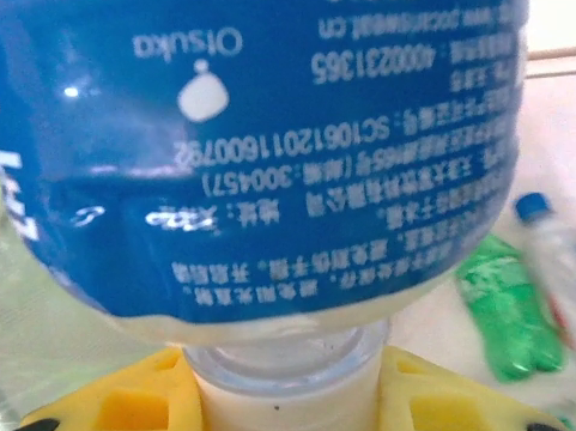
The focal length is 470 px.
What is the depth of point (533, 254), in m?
0.414
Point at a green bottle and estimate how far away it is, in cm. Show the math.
Location: (521, 340)
Endpoints: (476, 322), (538, 296)
Size in pixels = sqrt((538 - 476)**2 + (322 - 296)**2) = 67 px
Real size ~ 5.6 cm
Distance = focal length * real size / size in pixels = 470 * 5.6 / 67 = 39.3 cm
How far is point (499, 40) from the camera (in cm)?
6.1
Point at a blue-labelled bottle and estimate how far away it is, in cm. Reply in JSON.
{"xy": [244, 115], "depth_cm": 5.2}
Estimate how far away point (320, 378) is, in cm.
6.5
